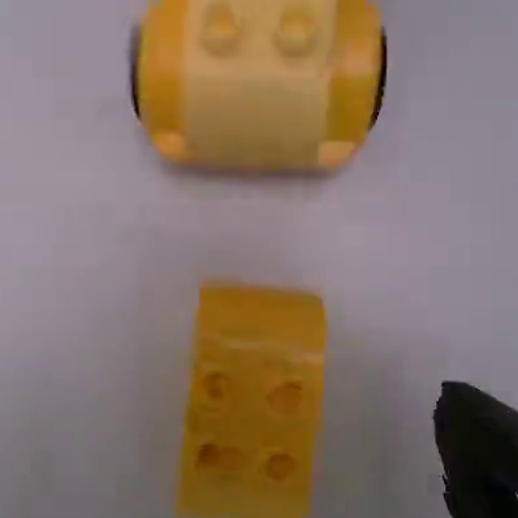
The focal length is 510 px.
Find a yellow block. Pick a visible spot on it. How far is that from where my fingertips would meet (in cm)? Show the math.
Where the fingertips would meet: pixel (192, 413), depth: about 9.5 cm
Yellow block: pixel (253, 411), depth: about 11.8 cm
Forward = object depth - fingertip depth = 11.8 - 9.5 = 2.3 cm
Right of the fingertips: about 1.4 cm
Down from the fingertips: about 0.8 cm
Total distance = sqrt(forward^2 + right^2 + down^2) = sqrt(2.3^2 + 1.4^2 + 0.8^2) = 2.8 cm
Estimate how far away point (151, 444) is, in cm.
14.3
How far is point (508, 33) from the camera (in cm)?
14.5
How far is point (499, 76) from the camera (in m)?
0.144
